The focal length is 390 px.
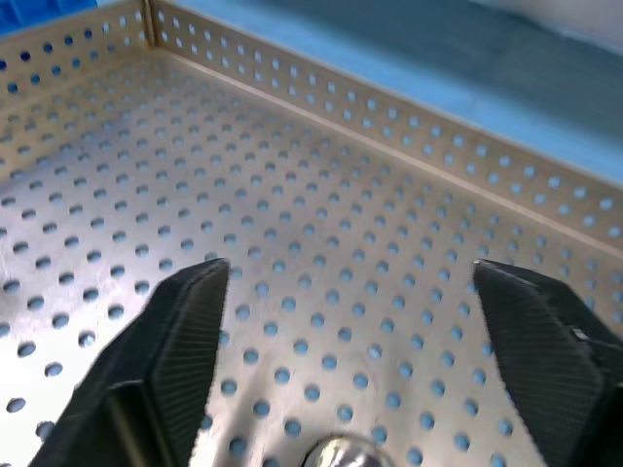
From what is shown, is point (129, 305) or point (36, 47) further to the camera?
point (36, 47)

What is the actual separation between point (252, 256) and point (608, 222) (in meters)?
0.217

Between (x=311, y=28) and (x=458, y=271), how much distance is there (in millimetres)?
281

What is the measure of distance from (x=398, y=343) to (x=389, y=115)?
153 mm

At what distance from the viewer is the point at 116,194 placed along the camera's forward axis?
205mm

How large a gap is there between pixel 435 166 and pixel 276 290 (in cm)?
14.7

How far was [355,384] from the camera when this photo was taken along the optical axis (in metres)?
0.160

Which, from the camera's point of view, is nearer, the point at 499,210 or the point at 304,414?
the point at 304,414

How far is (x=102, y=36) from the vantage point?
0.269 meters

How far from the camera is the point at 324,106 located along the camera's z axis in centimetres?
27.2

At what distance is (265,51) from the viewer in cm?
26.8

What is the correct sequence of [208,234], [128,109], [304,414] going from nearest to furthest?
[304,414]
[208,234]
[128,109]

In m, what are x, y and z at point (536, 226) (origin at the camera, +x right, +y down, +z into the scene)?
(0.145, -0.005, 0.238)

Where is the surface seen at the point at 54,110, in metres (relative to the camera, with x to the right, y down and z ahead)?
(-0.160, -0.080, 0.242)

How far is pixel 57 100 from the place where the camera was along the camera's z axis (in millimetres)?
251

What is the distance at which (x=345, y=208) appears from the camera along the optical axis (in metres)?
0.223

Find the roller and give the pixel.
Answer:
(341, 453)

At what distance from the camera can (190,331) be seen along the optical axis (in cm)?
7.3
